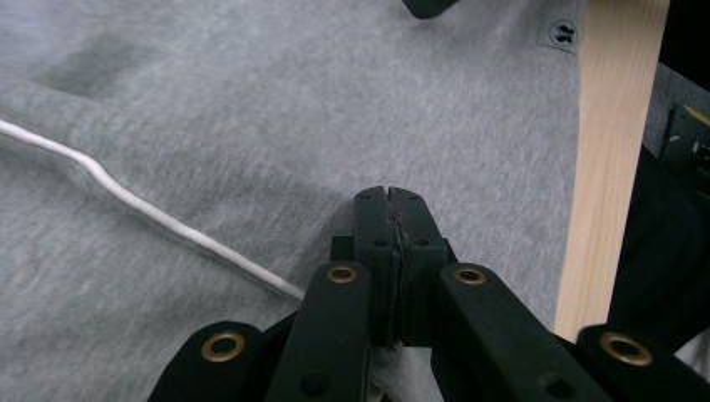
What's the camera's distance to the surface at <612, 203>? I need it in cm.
17.0 centimetres.

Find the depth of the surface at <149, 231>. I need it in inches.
4.7 inches.

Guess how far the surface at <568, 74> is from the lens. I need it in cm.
19.3 centimetres.

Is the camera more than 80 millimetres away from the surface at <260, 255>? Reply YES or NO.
YES.

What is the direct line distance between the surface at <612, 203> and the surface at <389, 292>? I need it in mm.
143 millimetres.

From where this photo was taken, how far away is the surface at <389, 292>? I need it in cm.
8.4 centimetres.

